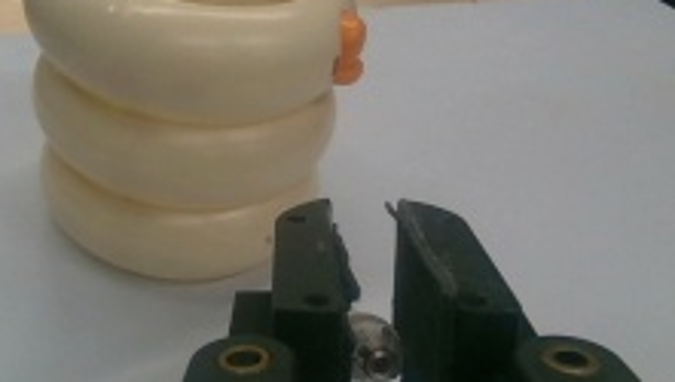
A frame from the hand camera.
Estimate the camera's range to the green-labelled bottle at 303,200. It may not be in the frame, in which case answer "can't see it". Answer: can't see it
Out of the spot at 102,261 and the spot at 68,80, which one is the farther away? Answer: The spot at 102,261
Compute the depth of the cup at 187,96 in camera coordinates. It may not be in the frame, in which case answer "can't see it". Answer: 18.1 cm
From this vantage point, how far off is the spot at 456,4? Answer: 50.0 cm
